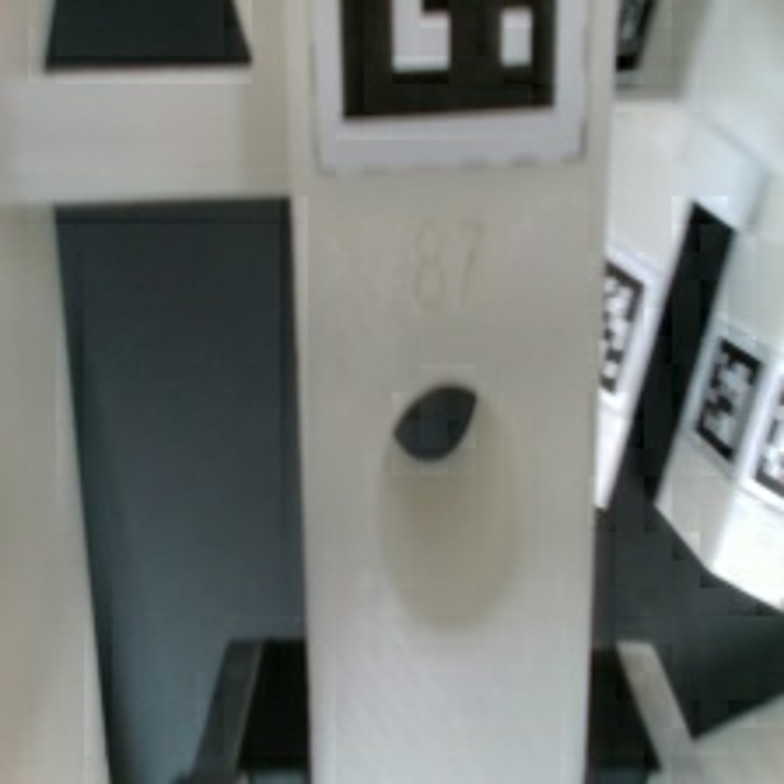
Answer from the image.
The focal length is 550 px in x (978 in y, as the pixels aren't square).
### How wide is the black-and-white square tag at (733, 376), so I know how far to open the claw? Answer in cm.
1.6

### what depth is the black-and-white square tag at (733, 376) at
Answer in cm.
18.2

